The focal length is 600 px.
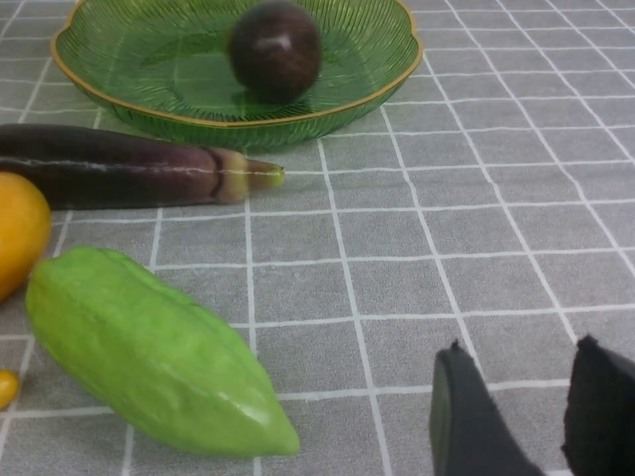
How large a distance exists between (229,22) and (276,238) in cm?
25.1

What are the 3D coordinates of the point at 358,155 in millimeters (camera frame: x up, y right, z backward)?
(51, 25, -372)

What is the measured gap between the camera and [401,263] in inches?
11.91

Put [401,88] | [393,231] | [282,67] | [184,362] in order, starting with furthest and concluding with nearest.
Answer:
[401,88] > [282,67] > [393,231] > [184,362]

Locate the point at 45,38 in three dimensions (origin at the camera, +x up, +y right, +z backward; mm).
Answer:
(161, -219, -480)

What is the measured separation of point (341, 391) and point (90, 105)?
0.278 metres

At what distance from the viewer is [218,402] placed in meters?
0.198

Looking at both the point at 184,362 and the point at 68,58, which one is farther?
the point at 68,58

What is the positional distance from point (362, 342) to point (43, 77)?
323 millimetres

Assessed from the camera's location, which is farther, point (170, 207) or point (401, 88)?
point (401, 88)

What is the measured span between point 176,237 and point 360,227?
0.097m

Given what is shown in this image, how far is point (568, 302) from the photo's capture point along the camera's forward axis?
287mm

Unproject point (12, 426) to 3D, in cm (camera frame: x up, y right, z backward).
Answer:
(-7.4, -11.9, -22.8)

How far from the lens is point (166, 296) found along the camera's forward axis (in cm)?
22.8

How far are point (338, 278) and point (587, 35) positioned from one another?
34.8 centimetres

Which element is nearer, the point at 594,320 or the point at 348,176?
the point at 594,320

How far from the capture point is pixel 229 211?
329 millimetres

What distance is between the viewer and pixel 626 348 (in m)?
0.268

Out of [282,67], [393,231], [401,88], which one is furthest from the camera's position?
[401,88]

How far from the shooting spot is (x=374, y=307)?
28.1cm

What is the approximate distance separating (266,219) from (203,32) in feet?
0.744

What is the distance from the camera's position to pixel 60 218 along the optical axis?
12.59 inches

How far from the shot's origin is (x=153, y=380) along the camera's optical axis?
0.201 metres
